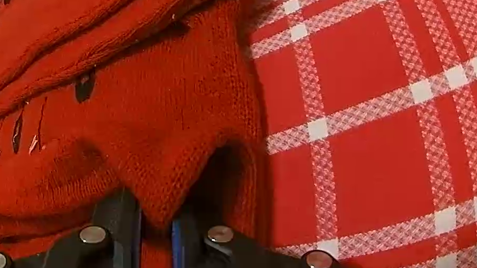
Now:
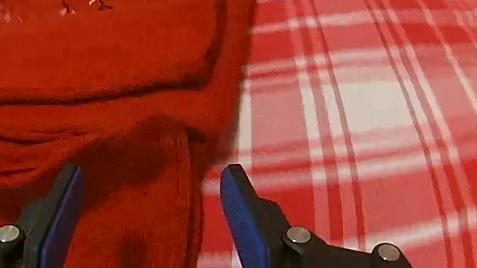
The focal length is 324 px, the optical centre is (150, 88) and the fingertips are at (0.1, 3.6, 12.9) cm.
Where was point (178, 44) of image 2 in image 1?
out of view
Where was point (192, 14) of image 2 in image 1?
out of view
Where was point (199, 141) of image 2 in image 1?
out of view
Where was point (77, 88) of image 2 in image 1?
[98, 6]
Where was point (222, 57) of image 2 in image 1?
out of view
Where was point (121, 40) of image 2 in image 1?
out of view
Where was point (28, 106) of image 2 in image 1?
[62, 46]
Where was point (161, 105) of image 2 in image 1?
out of view
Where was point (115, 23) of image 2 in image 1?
out of view
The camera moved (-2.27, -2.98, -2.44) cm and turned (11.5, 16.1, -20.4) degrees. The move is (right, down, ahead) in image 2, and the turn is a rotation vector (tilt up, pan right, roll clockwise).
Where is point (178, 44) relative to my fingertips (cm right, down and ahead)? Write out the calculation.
Match in image 1: out of view, so can't triangulate
Depth ≈ 20.3 cm
Right of the camera = (x - centre x) * depth / focal length = (178 - 150) * 20.3 / 324 = 1.8 cm
Down from the camera = (y - centre y) * depth / focal length = (44 - 88) * 20.3 / 324 = -2.8 cm
Offset = (right, down, depth) - fingertips = (1.8, -2.8, 20.3) - (0.1, 3.6, 12.9) = (1.7, -6.4, 7.4) cm
Between the fingers? no
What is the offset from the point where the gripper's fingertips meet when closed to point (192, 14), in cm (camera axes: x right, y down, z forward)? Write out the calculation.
Match in image 1: out of view, so can't triangulate
Depth ≈ 22.3 cm
Right of the camera ≈ 3.0 cm
Down from the camera ≈ -5.2 cm
Offset = (right, down, depth) - fingertips = (3.0, -5.2, 22.3) - (0.1, 3.6, 12.9) = (2.9, -8.8, 9.4) cm
Between the fingers? no
